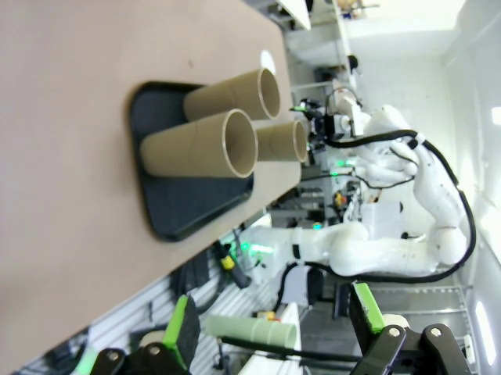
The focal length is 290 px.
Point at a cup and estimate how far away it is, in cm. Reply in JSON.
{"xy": [213, 146], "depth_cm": 32.3}
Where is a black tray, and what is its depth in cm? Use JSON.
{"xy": [182, 203], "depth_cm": 48.5}
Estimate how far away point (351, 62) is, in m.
2.65
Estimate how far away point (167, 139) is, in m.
0.37
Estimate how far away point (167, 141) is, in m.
0.37
